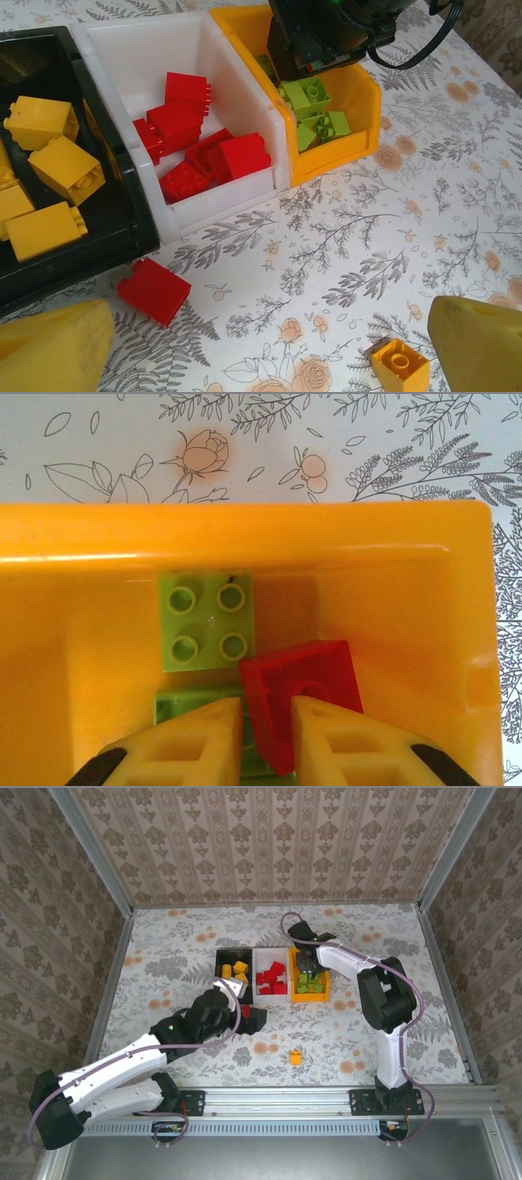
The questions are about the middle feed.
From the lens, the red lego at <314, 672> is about 4 in away.
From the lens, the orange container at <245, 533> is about 2 in away.
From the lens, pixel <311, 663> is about 4 in away.
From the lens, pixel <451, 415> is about 6 in away.
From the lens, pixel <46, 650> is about 4 in away.
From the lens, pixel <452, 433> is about 6 in away.
